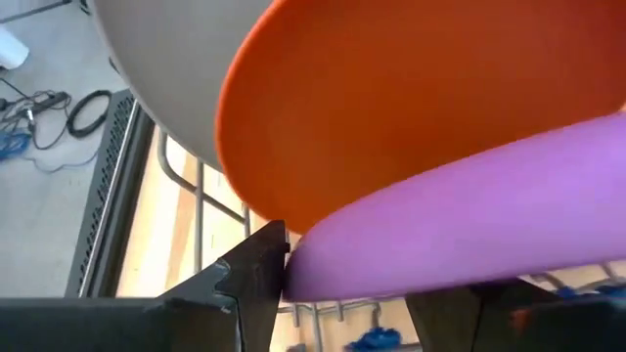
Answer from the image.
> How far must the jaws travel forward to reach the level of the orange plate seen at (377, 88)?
Around 3.8cm.
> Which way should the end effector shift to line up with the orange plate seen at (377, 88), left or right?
Right.
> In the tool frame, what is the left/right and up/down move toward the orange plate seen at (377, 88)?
Right 1.5cm, up 4.6cm.
